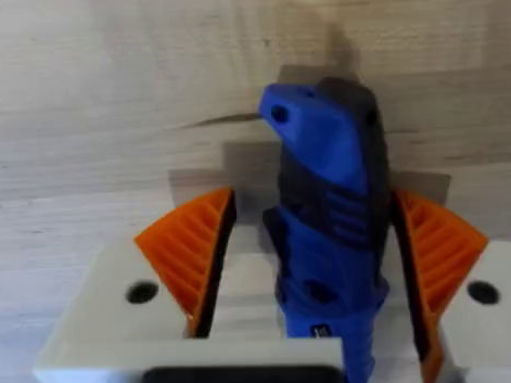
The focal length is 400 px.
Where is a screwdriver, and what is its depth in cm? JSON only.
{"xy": [323, 217], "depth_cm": 14.0}
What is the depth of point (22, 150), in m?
0.169
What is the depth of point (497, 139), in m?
0.160
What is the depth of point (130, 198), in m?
0.183
